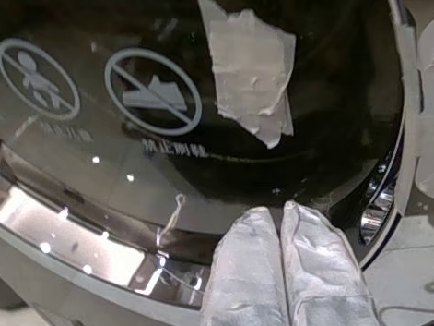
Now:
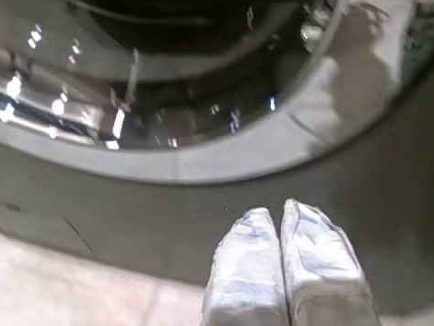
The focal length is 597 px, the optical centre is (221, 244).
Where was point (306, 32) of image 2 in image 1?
[366, 219]
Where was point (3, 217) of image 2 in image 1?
out of view
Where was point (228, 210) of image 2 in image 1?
out of view
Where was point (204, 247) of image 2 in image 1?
out of view
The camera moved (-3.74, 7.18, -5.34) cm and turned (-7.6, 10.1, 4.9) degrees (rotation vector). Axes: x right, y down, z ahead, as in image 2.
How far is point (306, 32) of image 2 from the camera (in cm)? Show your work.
Same point in image 1: (366, 219)
Lens distortion: small
Without the rotation = (366, 219) rotated by (7.6, -10.1, -4.9) degrees = (253, 133)
Disparity in y = 133 − 32 = 101 px
Pixels from centre = 133 − 244 = -111 px
Depth = (focal length × move down − pixels from centre × move ahead) ÷ disparity = (597 × 7.18 − (-111) × (-5.34)) ÷ 101 = (4286.46 − 592.74) ÷ 101 = 3693.72 ÷ 101 = 36.6 cm
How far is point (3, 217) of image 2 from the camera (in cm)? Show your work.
Same point in image 1: out of view, so can't triangulate
Depth by eye ≈ 82.9 cm
